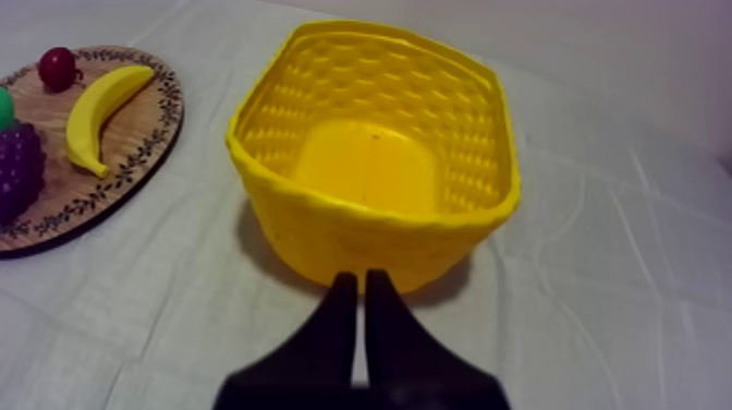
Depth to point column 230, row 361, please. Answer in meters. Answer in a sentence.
From where the picture was taken, point column 230, row 361 is about 0.244 meters away.
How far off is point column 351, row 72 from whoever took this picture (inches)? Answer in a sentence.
Point column 351, row 72 sits 15.0 inches from the camera.
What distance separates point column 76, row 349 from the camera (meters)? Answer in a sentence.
The range from the camera to point column 76, row 349 is 0.216 meters.
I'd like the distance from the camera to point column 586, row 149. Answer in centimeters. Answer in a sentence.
From the viewpoint of this photo, point column 586, row 149 is 50.0 centimeters away.
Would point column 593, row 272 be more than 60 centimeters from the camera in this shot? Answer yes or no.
No
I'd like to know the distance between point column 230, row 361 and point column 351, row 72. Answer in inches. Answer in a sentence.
Measured point to point, point column 230, row 361 and point column 351, row 72 are 10.6 inches apart.
